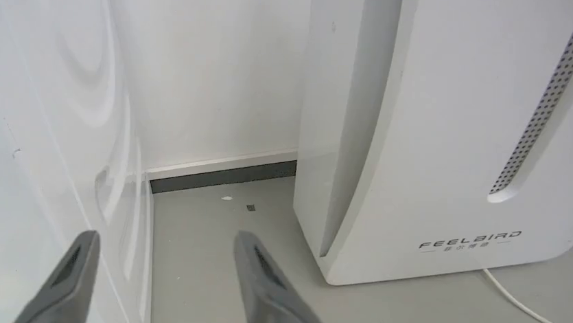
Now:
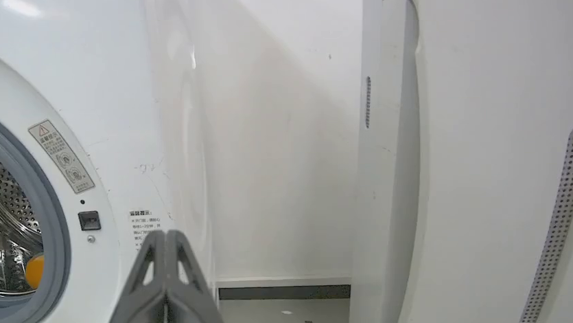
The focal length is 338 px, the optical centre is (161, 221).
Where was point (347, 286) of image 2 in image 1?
[293, 162]
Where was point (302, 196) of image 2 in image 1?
[241, 52]
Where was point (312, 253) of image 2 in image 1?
[254, 127]
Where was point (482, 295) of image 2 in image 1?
[460, 152]
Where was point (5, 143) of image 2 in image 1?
out of view
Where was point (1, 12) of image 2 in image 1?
out of view
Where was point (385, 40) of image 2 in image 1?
out of view
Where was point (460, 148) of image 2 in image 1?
out of view
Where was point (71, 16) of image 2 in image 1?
out of view
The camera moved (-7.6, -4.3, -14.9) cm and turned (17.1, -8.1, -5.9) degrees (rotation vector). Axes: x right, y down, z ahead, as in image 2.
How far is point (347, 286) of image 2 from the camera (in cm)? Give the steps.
In image 1: (293, 162)
Lens distortion: small
Without the rotation = (293, 162) rotated by (-17.1, 8.1, 5.9) degrees = (352, 281)
Shift in x = 352 − 347 = 5 px, too small to triangulate
Depth by eye ≈ 88.1 cm
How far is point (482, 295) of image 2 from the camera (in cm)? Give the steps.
In image 1: (460, 152)
Lens distortion: too large to triangulate
Depth by eye ≈ 46.9 cm
